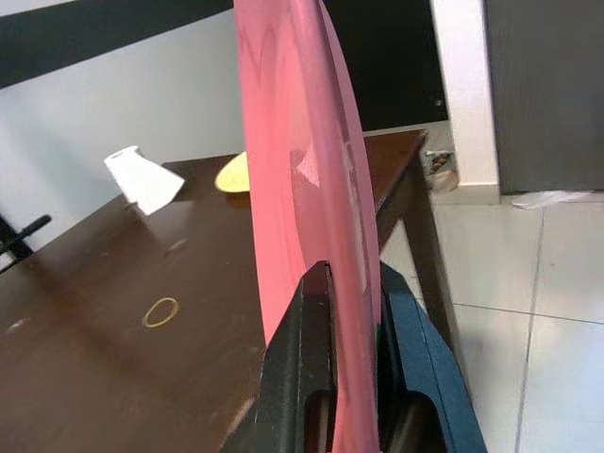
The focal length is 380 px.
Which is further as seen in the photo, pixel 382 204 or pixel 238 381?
pixel 382 204

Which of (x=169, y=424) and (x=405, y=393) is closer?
(x=405, y=393)

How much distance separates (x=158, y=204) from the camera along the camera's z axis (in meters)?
0.703

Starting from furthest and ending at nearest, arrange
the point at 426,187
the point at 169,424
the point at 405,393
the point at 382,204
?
the point at 426,187 > the point at 382,204 > the point at 169,424 > the point at 405,393

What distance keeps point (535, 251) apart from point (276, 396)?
1.217 meters

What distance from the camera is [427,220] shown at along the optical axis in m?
0.589

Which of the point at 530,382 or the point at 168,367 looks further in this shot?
the point at 530,382

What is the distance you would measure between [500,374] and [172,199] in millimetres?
790

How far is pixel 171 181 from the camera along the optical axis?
0.717 meters

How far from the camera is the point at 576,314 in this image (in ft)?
2.943

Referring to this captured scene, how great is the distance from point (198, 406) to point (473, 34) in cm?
119.9

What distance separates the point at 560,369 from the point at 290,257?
905mm

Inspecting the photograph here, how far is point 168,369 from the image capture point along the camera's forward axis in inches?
13.02

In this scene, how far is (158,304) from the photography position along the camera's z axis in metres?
0.422

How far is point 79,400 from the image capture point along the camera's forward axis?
1.111 feet

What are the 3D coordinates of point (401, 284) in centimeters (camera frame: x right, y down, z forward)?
(2.2, 1.4, 8.6)

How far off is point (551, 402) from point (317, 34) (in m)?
0.952

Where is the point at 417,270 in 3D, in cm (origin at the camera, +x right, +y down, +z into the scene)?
(19.3, 8.2, 64.7)

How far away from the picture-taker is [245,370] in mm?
297

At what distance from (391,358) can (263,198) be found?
0.126 metres

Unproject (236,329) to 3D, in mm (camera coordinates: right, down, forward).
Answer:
(-60, 97, 342)

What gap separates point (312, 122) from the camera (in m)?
0.069

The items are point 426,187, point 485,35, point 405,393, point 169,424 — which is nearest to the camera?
point 405,393
